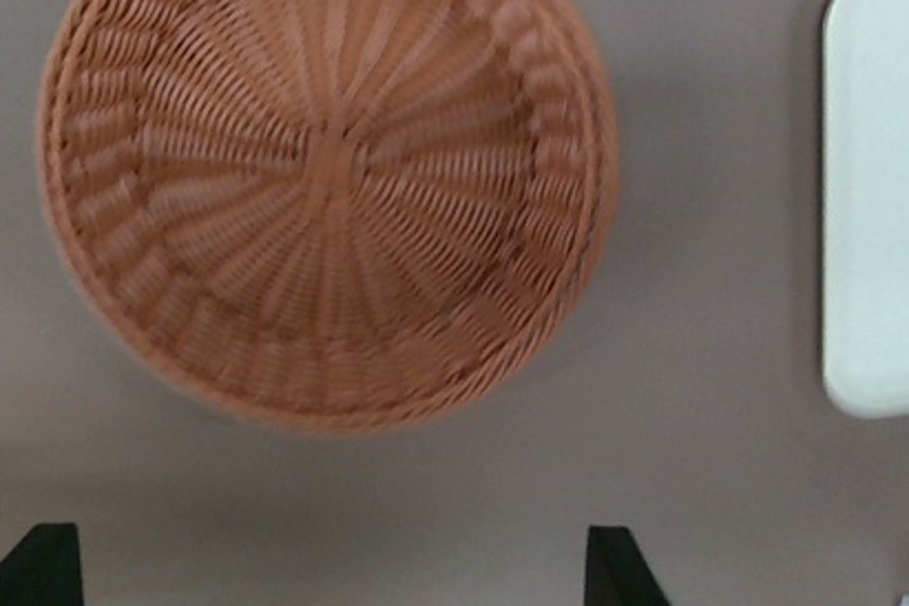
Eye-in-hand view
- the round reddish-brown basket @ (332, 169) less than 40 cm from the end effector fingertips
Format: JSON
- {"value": true}
